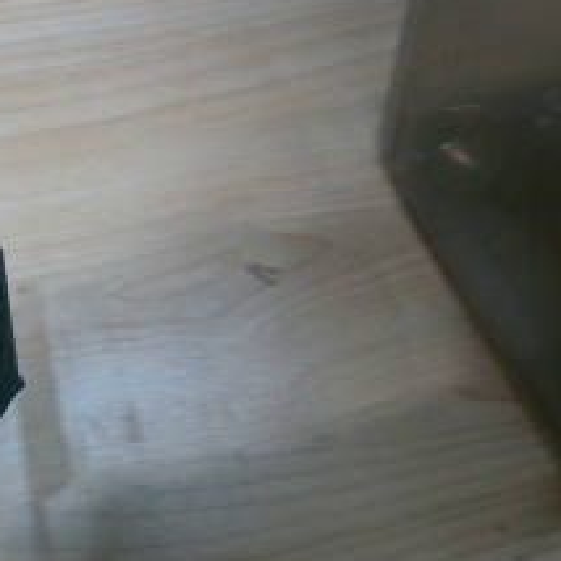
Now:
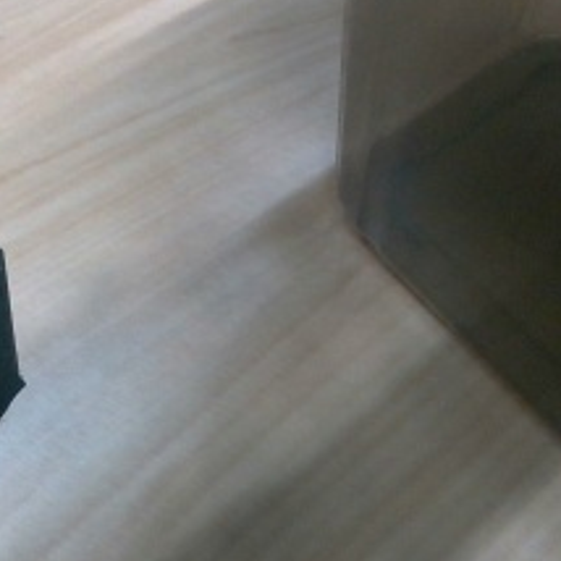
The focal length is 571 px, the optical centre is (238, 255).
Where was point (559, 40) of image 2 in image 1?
moved
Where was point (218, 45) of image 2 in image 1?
out of view
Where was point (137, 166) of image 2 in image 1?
out of view
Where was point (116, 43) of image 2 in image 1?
out of view
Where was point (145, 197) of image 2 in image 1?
out of view
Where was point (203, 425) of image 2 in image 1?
out of view
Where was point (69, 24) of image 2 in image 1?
out of view
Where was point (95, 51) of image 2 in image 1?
out of view
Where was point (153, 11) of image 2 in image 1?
out of view
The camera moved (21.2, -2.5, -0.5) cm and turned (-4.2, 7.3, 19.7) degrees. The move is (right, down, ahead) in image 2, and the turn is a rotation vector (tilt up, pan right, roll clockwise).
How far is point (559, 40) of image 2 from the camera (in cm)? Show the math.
Same point in image 1: it moved, so can't triangulate
Estimated depth ≈ 7.9 cm
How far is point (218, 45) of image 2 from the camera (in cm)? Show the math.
Same point in image 1: out of view, so can't triangulate
Estimated depth ≈ 21.0 cm
